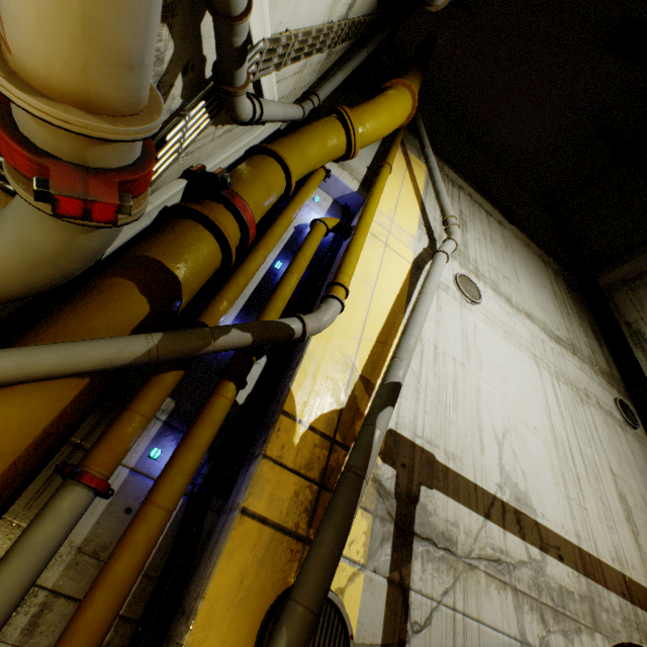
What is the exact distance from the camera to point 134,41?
1.22 meters

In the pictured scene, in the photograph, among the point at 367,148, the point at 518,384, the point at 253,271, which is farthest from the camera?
the point at 367,148

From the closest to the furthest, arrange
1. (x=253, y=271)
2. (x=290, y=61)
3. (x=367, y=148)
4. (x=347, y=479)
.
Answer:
(x=347, y=479) → (x=253, y=271) → (x=290, y=61) → (x=367, y=148)

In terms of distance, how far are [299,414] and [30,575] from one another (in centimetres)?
217

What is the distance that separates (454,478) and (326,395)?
6.64 ft

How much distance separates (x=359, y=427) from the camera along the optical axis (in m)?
3.72

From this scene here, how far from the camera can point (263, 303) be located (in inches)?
176

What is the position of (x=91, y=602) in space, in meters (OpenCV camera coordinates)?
(-1.46, 1.75, 2.03)

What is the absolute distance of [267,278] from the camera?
187 inches

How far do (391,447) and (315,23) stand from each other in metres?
6.17

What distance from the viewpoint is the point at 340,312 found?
4.13 meters

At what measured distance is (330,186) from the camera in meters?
6.77

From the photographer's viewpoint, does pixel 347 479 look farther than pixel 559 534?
No

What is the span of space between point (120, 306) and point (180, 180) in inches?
73.4

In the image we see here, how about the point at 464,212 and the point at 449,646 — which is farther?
the point at 464,212

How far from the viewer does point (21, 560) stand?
195 cm

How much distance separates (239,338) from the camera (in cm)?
302

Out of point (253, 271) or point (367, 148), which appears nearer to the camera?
point (253, 271)

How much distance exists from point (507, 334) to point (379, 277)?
359cm

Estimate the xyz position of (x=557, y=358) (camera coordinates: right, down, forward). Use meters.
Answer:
(5.68, 0.85, 7.85)

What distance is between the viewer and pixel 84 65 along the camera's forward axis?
3.92 ft

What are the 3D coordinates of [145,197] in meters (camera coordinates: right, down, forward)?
(-1.06, -0.75, 1.93)

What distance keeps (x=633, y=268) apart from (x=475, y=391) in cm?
1102
